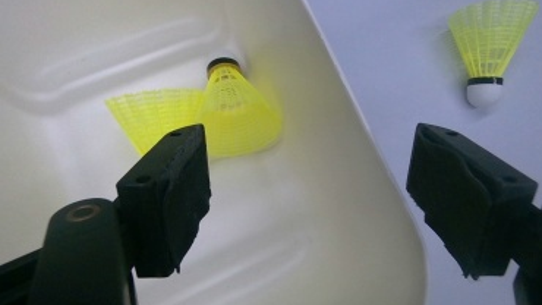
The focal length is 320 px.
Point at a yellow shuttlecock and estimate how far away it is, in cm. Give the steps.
Pixel: (154, 112)
Endpoints: (123, 128), (186, 89)
Apparent size = sqrt((186 - 123)**2 + (128 - 89)**2) = 74 px
Actual size ~ 4.9 cm
Distance from the camera = focal length * actual size / apparent size = 320 * 4.9 / 74 = 21.2 cm
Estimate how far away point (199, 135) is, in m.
0.105
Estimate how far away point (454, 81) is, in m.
0.286
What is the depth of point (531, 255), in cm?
7.0
